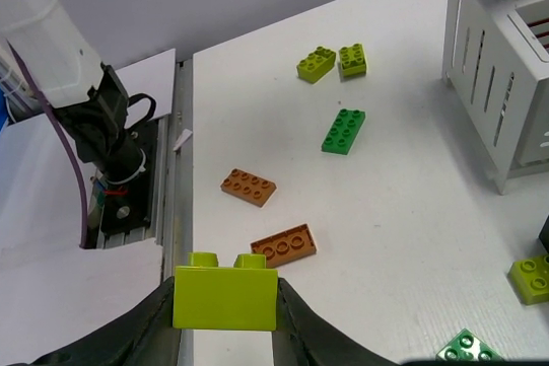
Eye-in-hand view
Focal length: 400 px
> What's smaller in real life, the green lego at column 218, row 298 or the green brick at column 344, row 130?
green lego
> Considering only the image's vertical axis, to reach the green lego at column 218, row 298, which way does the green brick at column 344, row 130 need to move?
down
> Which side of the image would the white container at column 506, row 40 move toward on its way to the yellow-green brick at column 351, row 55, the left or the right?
left
